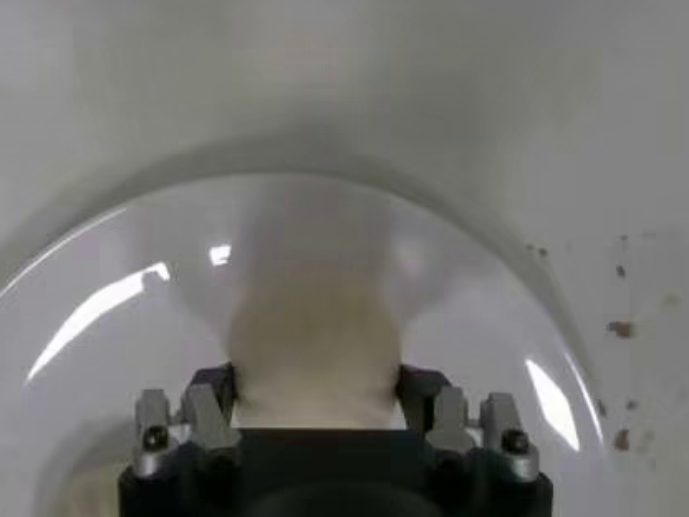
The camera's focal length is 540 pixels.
Camera distance of the spot at (x=65, y=410), in inches?
Roughly 9.0 inches.

How far does the plate seen at (x=70, y=340) lie from the point of view of this shot, in inches?
Roughly 8.9 inches.

Can you see whether the spot at (x=149, y=358) or the spot at (x=671, y=148) is farther from the camera?
The spot at (x=671, y=148).

What is the depth value of the spot at (x=532, y=91), in inches?
Roughly 11.2 inches.

I want to know how far the spot at (x=431, y=110) is from the camera. (in inches)
Roughly 10.8 inches.

How far does the camera sit from the spot at (x=438, y=194), in inches?
Roughly 10.8 inches.

